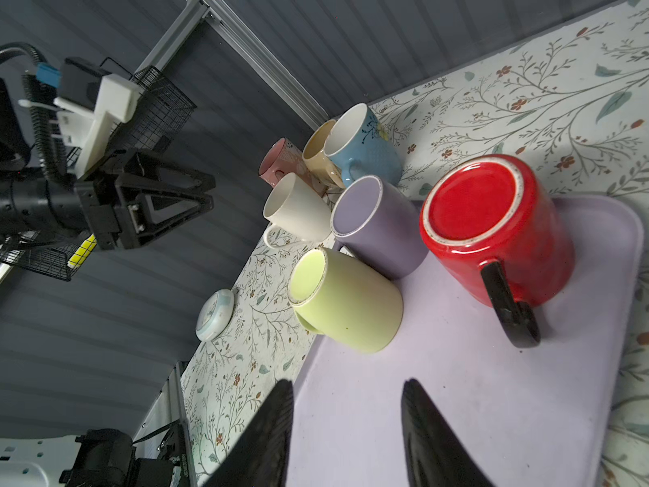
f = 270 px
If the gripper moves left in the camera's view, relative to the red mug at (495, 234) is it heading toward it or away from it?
away from it
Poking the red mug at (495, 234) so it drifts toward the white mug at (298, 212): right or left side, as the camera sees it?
right
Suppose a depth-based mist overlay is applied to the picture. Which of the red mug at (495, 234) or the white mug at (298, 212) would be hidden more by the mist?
the white mug
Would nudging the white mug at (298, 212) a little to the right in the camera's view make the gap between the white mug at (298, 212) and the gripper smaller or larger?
smaller
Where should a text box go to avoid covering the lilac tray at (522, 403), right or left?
left
